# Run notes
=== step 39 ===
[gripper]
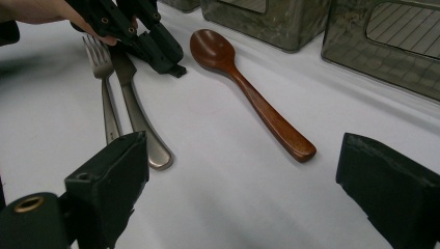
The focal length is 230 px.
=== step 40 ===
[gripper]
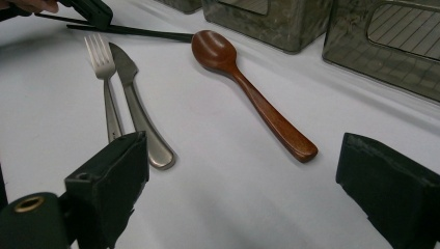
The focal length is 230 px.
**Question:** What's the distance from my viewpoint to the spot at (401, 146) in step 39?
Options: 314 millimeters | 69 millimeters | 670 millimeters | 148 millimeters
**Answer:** 148 millimeters

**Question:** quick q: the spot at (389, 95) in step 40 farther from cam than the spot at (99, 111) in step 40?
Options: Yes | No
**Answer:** No

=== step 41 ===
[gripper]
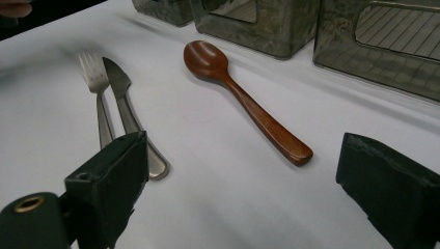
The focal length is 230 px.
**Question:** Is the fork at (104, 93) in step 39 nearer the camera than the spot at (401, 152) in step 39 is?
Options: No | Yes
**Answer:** No

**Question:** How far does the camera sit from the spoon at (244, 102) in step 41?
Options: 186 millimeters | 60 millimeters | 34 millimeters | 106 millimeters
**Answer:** 186 millimeters

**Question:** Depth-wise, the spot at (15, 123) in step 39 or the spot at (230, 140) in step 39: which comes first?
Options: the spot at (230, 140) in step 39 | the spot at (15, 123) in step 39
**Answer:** the spot at (230, 140) in step 39

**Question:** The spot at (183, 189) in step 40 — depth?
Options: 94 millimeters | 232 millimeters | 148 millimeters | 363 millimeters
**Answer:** 148 millimeters

